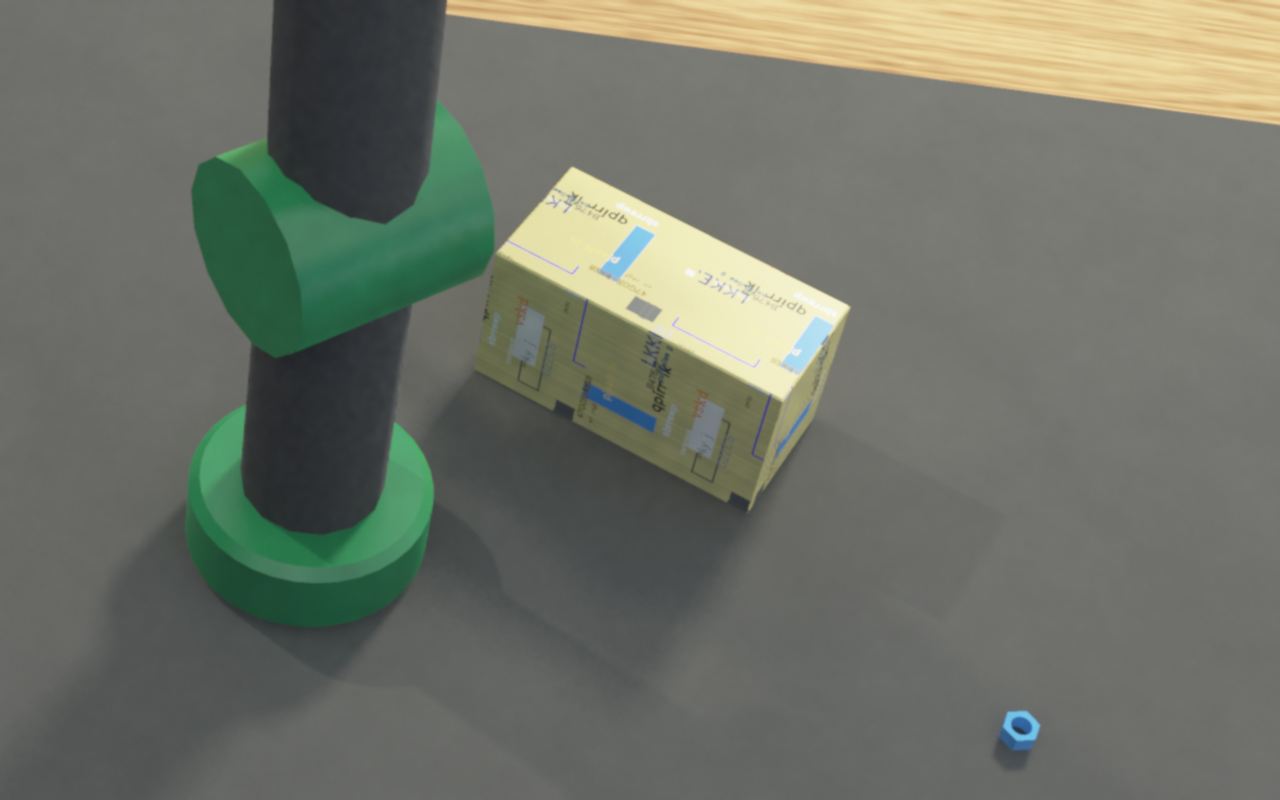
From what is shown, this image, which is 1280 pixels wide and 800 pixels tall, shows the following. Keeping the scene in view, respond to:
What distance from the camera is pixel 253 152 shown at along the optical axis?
835 mm

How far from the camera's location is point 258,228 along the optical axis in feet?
2.719

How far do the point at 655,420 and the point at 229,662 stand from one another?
0.641 ft

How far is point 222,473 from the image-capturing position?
95.9 cm

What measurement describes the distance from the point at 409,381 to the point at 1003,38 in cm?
159.8

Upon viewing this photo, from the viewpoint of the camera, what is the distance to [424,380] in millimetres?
1052

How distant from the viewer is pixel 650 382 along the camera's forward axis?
3.324 ft

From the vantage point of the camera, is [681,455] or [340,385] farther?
[681,455]

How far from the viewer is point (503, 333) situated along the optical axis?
1037mm

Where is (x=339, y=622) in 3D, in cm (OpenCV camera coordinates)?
(-11.1, 8.2, 96.0)

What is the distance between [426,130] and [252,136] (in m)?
0.323

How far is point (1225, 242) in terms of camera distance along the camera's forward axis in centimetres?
119.0

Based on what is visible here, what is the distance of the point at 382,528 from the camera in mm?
955

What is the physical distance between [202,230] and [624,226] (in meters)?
0.217

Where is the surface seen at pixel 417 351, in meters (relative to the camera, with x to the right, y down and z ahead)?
(-0.091, -0.020, 1.062)

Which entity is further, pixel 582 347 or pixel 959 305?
pixel 959 305

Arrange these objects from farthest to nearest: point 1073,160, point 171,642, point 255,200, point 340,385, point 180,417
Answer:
point 1073,160, point 180,417, point 171,642, point 340,385, point 255,200

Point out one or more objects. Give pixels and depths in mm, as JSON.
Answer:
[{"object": "nut", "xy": [1022, 723], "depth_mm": 985}]
